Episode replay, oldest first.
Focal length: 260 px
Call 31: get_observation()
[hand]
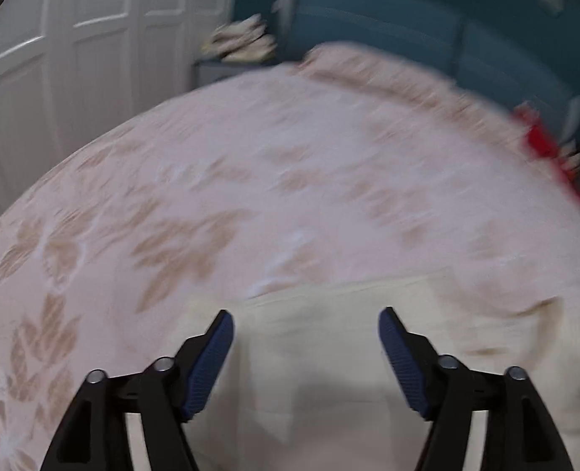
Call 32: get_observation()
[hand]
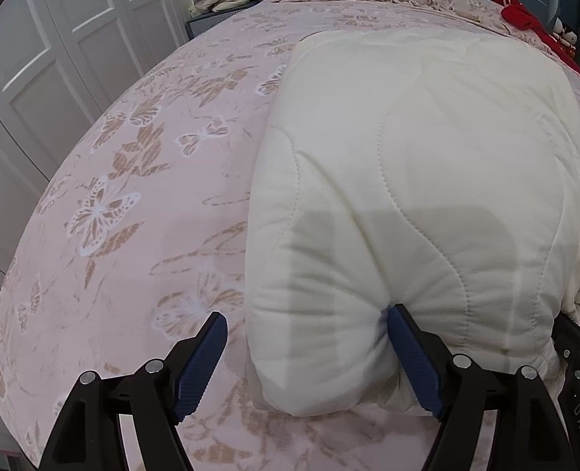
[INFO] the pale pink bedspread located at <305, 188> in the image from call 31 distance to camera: 29 centimetres
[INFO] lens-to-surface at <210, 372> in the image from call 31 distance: 8 centimetres
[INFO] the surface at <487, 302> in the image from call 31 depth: 21 centimetres
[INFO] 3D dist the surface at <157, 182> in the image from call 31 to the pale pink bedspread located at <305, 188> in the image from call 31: 17 centimetres
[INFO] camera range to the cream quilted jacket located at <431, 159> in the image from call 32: 9 centimetres
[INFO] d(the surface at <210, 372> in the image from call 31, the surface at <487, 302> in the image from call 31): 27 centimetres
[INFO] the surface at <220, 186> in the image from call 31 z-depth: 27 centimetres
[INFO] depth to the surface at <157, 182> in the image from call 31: 26 centimetres
